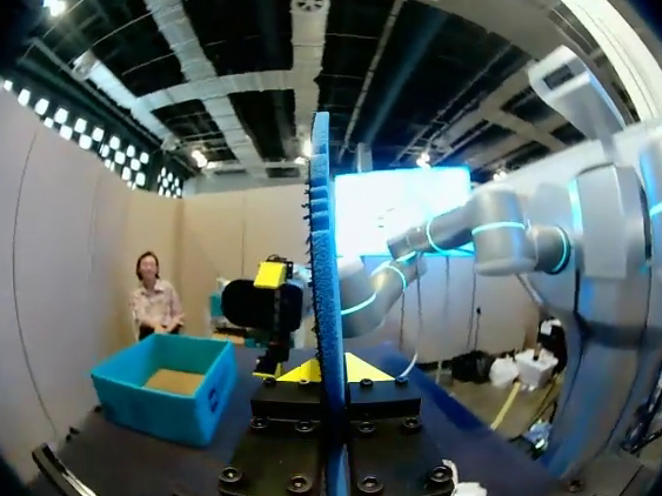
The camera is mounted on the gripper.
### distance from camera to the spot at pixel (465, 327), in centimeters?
219.1cm

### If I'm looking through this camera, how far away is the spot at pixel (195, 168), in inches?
235.7in

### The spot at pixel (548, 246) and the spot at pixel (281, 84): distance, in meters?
4.539m

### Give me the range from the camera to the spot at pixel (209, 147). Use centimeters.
538.1cm

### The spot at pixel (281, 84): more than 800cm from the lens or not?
No

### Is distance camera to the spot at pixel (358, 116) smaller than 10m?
Yes

